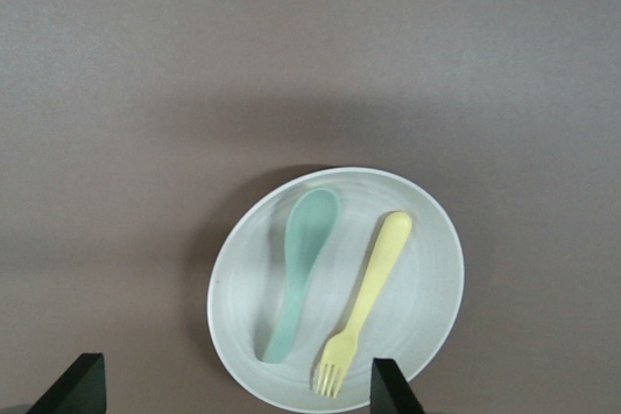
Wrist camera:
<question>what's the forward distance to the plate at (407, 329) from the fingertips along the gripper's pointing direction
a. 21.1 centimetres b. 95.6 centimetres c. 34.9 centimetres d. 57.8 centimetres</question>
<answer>a</answer>
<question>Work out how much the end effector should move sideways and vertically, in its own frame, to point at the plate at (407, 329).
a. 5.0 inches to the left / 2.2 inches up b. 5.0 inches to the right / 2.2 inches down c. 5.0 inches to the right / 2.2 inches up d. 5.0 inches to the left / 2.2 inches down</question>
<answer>b</answer>
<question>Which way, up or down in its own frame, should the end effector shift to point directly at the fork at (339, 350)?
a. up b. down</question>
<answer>b</answer>
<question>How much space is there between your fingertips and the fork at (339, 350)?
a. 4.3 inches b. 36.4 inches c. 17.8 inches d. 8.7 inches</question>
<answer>d</answer>
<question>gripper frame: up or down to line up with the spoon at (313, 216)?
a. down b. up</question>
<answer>b</answer>
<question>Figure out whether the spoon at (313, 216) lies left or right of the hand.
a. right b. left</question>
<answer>a</answer>
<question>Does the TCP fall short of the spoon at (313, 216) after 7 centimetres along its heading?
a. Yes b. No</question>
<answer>a</answer>
